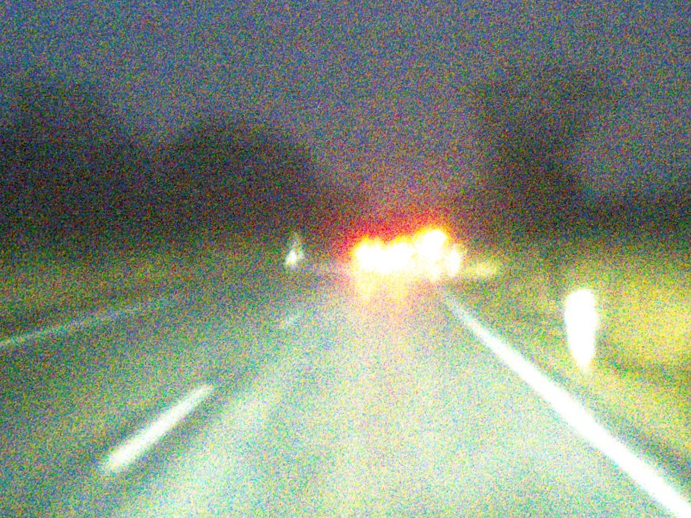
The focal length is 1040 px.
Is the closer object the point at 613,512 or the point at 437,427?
the point at 613,512

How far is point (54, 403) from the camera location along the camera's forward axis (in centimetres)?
978

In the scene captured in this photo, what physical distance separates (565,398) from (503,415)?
4.52 ft

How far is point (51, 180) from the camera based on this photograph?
3694 cm

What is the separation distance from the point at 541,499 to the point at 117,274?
31.6 meters

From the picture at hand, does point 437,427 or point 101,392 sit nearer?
point 437,427

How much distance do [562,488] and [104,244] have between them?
35368 mm

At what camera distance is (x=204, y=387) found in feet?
36.0

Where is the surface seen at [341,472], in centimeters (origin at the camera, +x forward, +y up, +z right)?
(691, -135, -2)

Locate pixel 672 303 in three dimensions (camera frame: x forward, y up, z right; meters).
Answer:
(20.11, -0.83, 6.43)

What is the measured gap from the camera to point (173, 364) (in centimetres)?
1281

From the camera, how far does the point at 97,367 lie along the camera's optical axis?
12.5m

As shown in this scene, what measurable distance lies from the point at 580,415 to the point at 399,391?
2.00 m

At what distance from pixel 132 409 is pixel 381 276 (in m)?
33.8

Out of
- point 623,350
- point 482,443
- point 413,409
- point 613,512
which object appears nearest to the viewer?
point 613,512

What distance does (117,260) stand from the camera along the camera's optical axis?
131 ft

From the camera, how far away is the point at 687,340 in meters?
16.8

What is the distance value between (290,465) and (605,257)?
2585cm

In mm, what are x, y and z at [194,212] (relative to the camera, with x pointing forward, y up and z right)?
(55280, 2364, -7949)

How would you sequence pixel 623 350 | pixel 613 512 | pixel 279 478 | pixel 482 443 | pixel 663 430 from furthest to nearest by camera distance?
pixel 623 350 > pixel 663 430 > pixel 482 443 > pixel 279 478 > pixel 613 512

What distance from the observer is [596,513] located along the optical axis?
5.79m

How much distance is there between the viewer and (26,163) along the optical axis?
33.9m

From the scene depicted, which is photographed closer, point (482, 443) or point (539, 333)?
point (482, 443)
